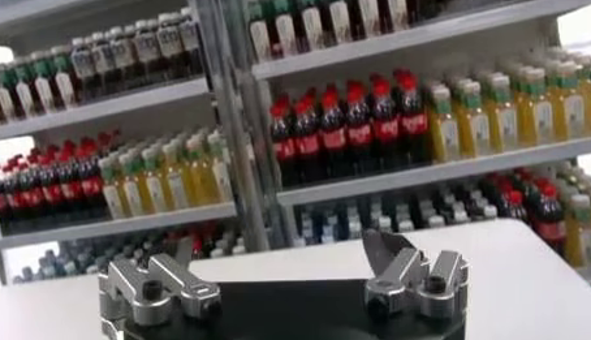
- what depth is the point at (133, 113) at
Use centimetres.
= 154
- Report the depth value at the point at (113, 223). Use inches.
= 51
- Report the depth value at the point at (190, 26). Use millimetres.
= 1176
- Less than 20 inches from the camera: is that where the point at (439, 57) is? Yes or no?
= no
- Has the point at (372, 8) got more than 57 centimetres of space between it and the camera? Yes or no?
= yes
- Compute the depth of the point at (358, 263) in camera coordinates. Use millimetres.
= 595
